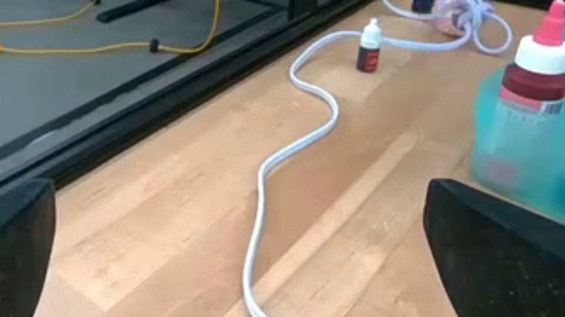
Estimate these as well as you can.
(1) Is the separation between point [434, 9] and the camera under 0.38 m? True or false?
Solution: false
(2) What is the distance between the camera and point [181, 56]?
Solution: ~2.44 m
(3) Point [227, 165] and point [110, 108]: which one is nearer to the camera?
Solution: point [227, 165]
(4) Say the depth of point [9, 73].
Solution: ~2.16 m
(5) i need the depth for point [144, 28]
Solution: ~2.67 m
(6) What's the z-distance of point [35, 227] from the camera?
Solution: ~0.09 m
